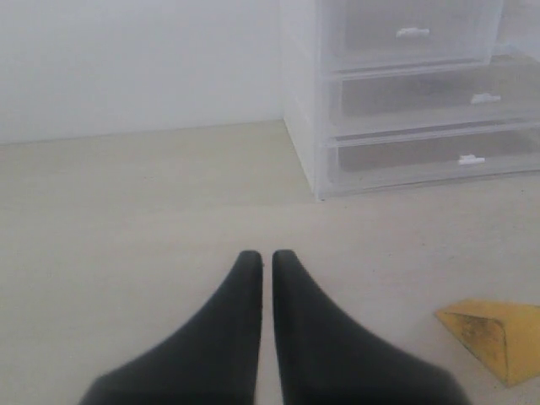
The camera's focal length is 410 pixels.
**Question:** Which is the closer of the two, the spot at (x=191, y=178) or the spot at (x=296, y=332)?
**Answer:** The spot at (x=296, y=332).

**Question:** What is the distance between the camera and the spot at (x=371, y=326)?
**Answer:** About 33.4 cm.

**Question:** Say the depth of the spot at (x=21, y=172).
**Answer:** About 58.1 cm.

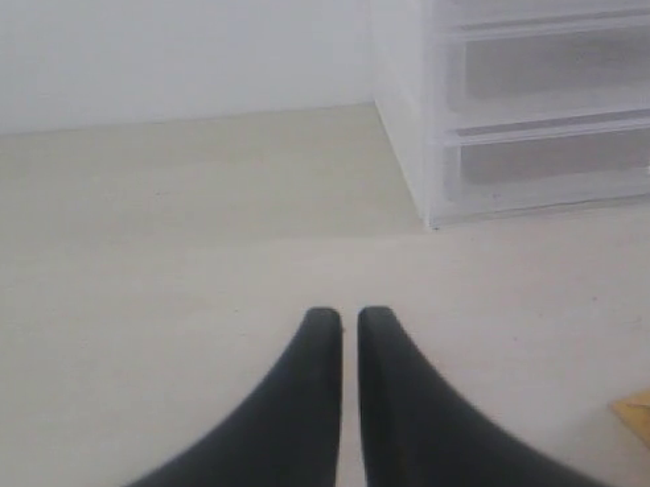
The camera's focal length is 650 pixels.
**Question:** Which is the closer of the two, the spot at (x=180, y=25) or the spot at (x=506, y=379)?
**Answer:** The spot at (x=506, y=379).

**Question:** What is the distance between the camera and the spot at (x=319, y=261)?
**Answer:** About 46.2 cm.

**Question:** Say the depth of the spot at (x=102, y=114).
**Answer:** About 67.0 cm.

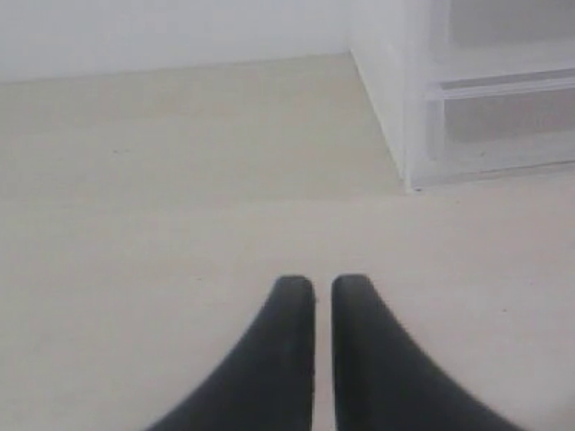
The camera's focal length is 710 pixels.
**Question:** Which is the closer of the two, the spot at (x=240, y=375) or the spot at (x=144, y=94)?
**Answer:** The spot at (x=240, y=375).

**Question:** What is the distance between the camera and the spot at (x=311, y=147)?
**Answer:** About 54.4 cm.

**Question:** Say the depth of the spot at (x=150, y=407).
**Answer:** About 35.5 cm.

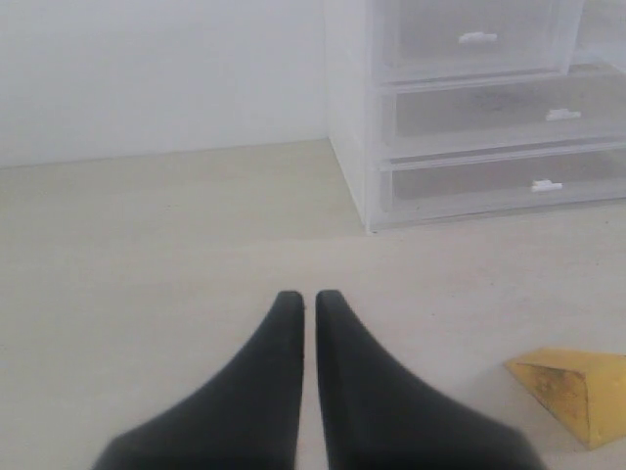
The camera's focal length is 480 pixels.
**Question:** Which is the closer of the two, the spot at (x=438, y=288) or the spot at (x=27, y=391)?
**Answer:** The spot at (x=27, y=391).

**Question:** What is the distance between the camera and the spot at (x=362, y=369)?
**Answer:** About 7.8 cm.

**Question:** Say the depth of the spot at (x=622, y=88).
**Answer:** About 44.4 cm.

